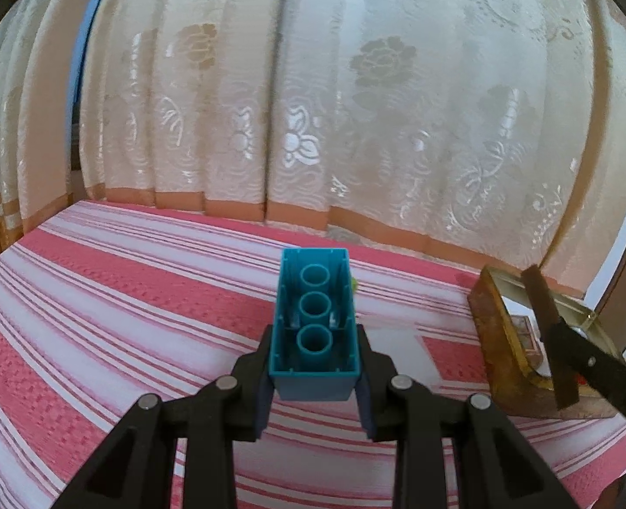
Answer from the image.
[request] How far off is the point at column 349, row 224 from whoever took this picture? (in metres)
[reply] 0.398 m.
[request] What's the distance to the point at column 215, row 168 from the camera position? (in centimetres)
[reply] 34.1 cm.
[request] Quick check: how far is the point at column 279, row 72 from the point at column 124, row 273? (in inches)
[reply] 11.3 in.
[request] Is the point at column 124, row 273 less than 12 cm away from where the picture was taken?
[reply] No.
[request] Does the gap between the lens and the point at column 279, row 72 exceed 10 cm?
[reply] Yes.
